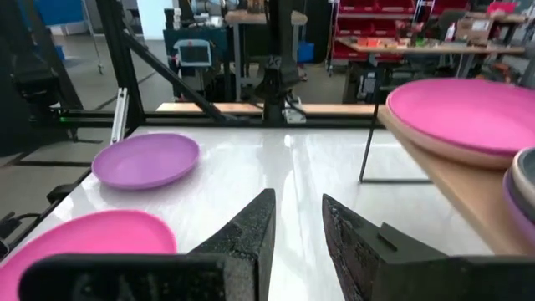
direction to move the pink plate at (114, 231) to reach the magenta plate at (472, 113), left or right: right
For the pink plate at (114, 231) versus the magenta plate at (472, 113) in the camera frame, the vertical direction is down.
